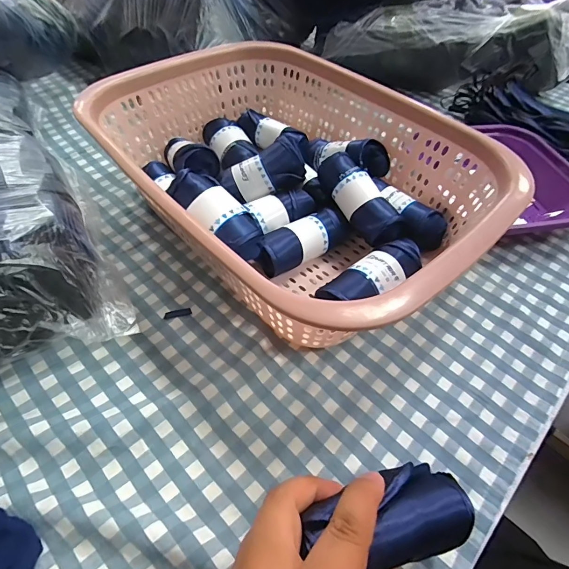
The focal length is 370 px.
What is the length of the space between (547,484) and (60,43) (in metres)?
1.438

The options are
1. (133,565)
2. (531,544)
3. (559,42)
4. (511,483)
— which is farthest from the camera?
(559,42)

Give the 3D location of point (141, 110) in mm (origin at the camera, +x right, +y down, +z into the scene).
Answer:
(-156, -190, 403)

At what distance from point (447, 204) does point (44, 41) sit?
21.26 inches

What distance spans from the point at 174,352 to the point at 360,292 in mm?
161

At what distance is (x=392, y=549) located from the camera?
0.187 metres

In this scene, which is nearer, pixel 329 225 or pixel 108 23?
pixel 329 225

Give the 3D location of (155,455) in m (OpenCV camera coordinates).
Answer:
(-0.089, 0.119, 0.258)

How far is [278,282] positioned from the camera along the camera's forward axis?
1.160ft

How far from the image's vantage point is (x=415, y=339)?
327 mm

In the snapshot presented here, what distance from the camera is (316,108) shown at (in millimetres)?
448

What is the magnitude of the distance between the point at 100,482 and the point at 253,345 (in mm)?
141

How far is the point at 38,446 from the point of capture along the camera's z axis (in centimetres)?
25.3

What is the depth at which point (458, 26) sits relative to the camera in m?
0.542

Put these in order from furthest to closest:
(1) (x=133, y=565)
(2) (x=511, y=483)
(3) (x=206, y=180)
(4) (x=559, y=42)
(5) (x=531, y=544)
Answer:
(4) (x=559, y=42) > (5) (x=531, y=544) > (3) (x=206, y=180) > (2) (x=511, y=483) > (1) (x=133, y=565)

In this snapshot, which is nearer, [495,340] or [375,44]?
[495,340]

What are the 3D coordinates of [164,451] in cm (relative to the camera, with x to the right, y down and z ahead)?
(-8.4, 11.6, 26.0)

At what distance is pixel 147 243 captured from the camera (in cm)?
38.1

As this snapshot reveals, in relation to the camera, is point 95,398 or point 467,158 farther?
point 467,158

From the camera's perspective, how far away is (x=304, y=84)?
0.450 m

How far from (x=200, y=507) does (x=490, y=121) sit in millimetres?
578

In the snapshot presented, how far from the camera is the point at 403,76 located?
0.618m

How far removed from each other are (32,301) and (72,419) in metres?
0.090
